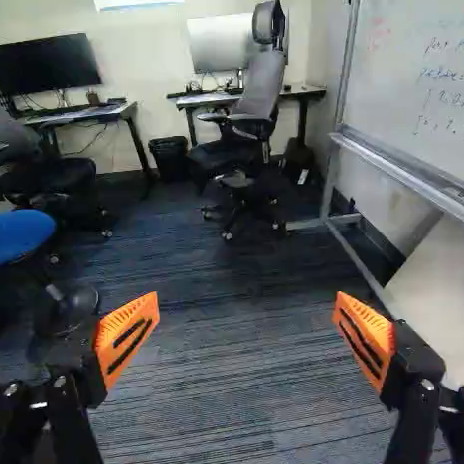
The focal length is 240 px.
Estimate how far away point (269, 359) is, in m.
1.012
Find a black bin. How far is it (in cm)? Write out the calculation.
Pixel: (168, 151)
Edge pixels: (167, 137), (172, 180)
Size in the image = sqrt((172 - 167)^2 + (180 - 137)^2) = 43 px
True size ≈ 42.2 cm
Distance = focal length * true size / size in the image = 240 * 42.2 / 43 = 235.5 cm
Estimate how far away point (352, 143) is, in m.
1.125
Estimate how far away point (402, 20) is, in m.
0.753
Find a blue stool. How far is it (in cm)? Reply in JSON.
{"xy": [9, 237], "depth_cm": 87.2}
